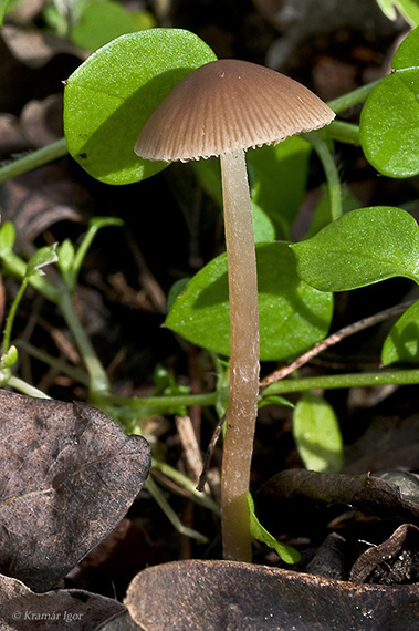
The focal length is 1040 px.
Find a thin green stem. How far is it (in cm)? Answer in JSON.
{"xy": [159, 401], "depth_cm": 12.2}
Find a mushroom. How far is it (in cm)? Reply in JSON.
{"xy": [232, 130], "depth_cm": 9.3}
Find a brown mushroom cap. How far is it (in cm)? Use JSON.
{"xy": [228, 112], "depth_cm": 9.4}
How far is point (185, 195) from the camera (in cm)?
15.7
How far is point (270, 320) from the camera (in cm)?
11.5
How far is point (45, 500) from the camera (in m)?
0.10
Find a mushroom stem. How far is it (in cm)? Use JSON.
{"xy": [240, 359], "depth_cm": 10.5}
